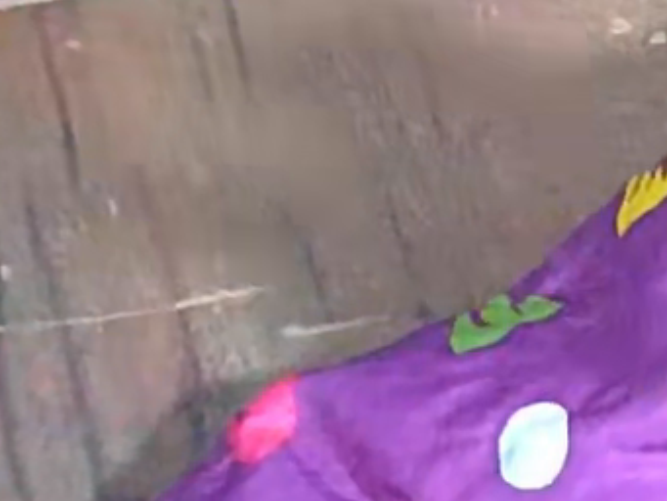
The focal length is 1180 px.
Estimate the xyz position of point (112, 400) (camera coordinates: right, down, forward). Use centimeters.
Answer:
(-5.7, 4.0, 33.9)

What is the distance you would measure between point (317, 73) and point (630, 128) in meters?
0.089

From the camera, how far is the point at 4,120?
357 mm

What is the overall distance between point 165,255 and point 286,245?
33 mm

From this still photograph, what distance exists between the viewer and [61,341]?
344mm

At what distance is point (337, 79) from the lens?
33.4 cm

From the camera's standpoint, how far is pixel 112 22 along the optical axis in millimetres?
353

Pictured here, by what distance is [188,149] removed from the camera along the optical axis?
0.343m

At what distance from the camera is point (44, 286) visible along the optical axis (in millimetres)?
348

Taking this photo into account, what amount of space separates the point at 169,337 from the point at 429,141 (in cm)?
8.8

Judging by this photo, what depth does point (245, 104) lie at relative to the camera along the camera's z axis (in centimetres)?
34.0

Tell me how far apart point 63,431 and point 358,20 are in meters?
0.137

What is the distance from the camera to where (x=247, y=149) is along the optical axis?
33.9cm

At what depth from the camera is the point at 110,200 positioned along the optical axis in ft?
1.133

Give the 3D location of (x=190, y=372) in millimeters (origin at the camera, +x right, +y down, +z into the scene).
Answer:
(-37, 33, 336)

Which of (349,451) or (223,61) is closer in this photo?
(349,451)

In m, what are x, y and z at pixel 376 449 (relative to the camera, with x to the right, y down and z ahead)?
(0.009, 0.040, 0.242)

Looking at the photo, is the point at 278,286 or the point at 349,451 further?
the point at 278,286

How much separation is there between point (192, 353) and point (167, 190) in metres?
0.045

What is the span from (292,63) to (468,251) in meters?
0.073
